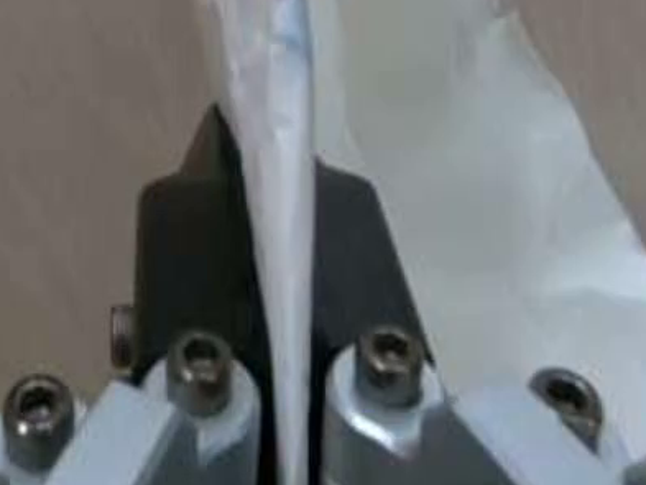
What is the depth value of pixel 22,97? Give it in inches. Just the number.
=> 12.8
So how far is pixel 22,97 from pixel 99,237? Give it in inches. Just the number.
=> 2.3
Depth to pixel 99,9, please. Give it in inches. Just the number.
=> 14.1
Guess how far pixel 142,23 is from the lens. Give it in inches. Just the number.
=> 14.4
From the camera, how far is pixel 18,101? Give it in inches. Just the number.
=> 12.8
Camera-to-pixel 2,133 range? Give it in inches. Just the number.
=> 12.4
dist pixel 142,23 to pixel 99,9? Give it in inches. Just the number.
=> 0.8
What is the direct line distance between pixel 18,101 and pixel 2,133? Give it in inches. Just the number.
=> 0.6
